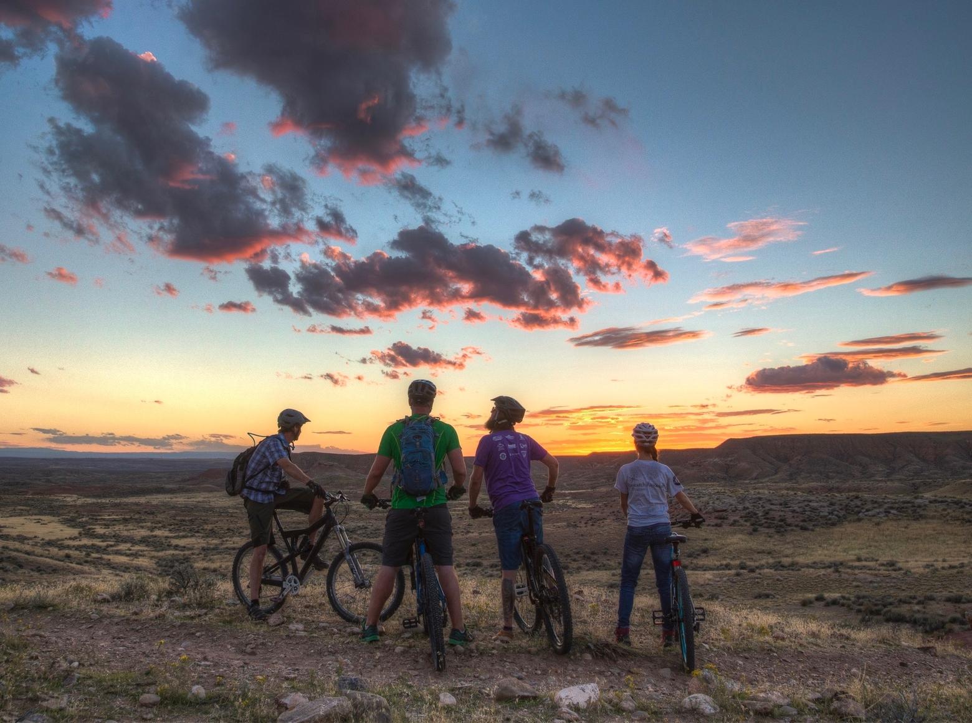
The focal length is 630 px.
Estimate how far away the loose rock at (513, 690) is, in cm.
494.1
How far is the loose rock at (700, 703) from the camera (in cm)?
491.8
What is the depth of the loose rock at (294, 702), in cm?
461.7
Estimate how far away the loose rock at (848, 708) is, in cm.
497.3
